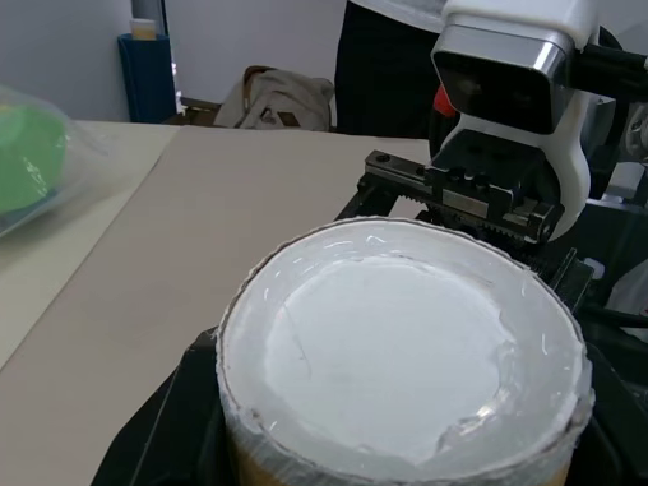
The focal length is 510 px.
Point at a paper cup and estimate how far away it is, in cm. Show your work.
Position in the image: (405, 374)
Endpoints: (225, 412), (591, 406)
Size in pixels = √((591 − 225)² + (412 − 406)²) = 366 px
Actual size ≈ 4.5 cm
Depth = focal length × actual size / size in pixels = 510 × 4.5 / 366 = 6.3 cm
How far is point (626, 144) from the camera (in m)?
0.249
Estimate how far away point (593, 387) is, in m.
0.067
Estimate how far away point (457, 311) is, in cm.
7.2
